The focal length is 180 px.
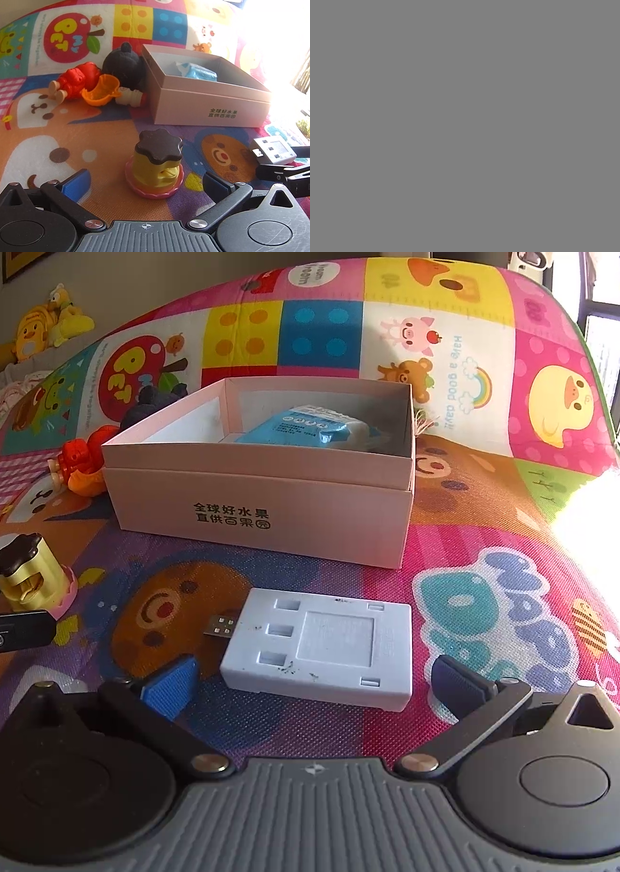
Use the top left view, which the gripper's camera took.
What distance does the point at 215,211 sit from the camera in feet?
0.231

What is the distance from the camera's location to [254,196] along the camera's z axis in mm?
82

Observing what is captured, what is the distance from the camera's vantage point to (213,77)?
0.307m

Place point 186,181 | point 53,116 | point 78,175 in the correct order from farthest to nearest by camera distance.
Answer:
point 53,116, point 186,181, point 78,175

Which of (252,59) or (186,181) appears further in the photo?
(252,59)

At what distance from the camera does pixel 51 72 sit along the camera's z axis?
328mm

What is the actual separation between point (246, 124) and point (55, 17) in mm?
464

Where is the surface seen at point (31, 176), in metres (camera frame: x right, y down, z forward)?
(-0.117, 0.048, 0.133)

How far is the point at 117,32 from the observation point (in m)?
0.371

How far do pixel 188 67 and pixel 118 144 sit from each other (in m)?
0.214

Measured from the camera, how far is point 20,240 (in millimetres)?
39

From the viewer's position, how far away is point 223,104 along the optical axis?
0.748ft

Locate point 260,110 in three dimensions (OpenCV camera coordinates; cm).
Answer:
(17.4, -2.6, 25.2)

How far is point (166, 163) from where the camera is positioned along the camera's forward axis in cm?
12.1

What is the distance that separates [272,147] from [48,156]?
277 mm

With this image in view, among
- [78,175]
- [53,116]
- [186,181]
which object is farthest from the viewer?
[53,116]

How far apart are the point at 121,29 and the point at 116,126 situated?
28.1 centimetres

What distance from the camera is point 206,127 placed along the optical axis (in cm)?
24.5

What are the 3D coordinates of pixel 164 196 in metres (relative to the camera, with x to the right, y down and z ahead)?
(0.009, 0.059, 0.141)

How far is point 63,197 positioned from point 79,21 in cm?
40.4

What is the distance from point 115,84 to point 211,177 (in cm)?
19.1

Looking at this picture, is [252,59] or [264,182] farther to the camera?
[252,59]
